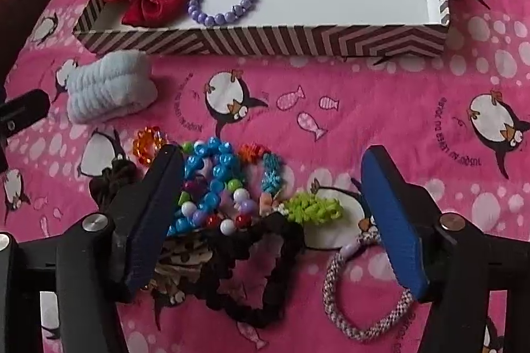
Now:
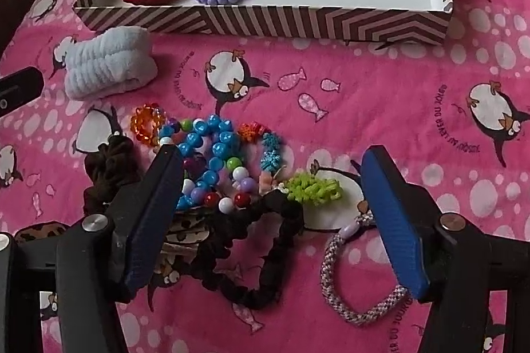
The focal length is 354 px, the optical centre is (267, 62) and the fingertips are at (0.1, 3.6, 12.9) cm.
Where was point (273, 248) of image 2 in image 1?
[276, 268]
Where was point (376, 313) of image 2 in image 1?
[378, 330]
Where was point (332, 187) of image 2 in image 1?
[333, 207]
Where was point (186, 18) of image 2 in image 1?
[184, 40]
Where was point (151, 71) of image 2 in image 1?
[151, 95]
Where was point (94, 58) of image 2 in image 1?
[94, 82]
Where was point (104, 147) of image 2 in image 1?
[108, 171]
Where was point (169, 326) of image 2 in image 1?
[176, 345]
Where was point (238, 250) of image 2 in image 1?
[241, 271]
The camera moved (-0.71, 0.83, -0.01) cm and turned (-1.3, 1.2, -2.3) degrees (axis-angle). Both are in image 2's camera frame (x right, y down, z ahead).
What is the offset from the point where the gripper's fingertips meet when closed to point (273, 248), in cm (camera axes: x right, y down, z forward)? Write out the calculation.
Match in image 1: (276, 268)
Lens distortion: too large to triangulate
Depth ≈ 17.8 cm
Right of the camera ≈ 0.4 cm
Down from the camera ≈ 10.4 cm
Offset = (right, down, depth) − fingertips = (0.4, 10.4, 17.8) − (0.1, 3.6, 12.9) = (0.3, 6.8, 4.9) cm
Between the fingers? no
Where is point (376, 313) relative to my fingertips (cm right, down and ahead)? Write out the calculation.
Match in image 1: (378, 330)
Lens distortion: significant, but it mostly cancels in the depth
Corrected for the turn = (378, 330) rotated by (1.3, -1.2, 2.3) degrees = (358, 320)
Shift in x = 358 − 376 = -18 px
Pixels from centre = 358 − 267 = 91 px
Depth = (focal length × move right − pixels from centre × move ahead) ÷ shift = (354 × (-0.71) − 91 × (-0.01)) ÷ (-18) = (-251.34 − (-0.91)) ÷ (-18) = -250.43 ÷ (-18) = 13.9 cm
Right of the camera ≈ 5.5 cm
Down from the camera ≈ 12.7 cm
Offset = (right, down, depth) − fingertips = (5.5, 12.7, 13.9) − (0.1, 3.6, 12.9) = (5.4, 9.1, 1.0) cm
Between the fingers? no
